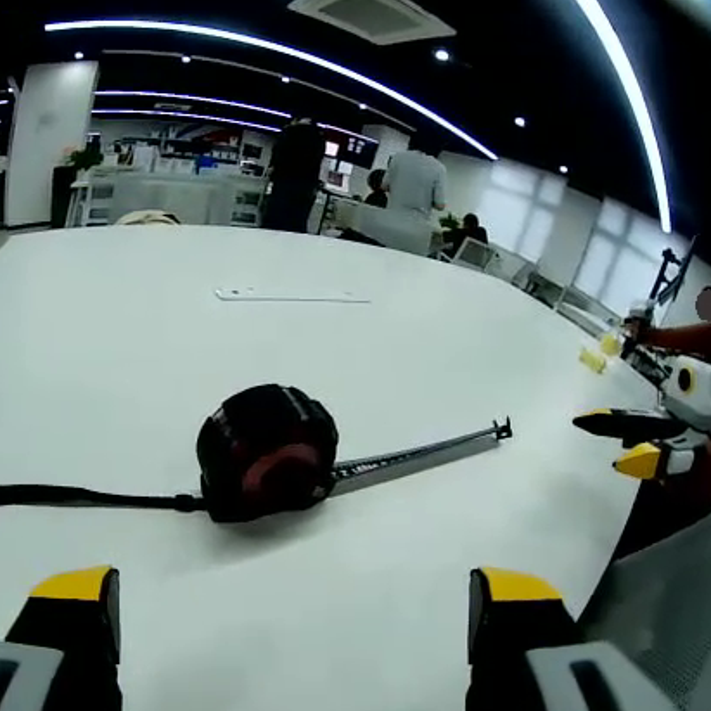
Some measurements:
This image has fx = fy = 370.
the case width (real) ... 85 mm
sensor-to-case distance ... 193 mm
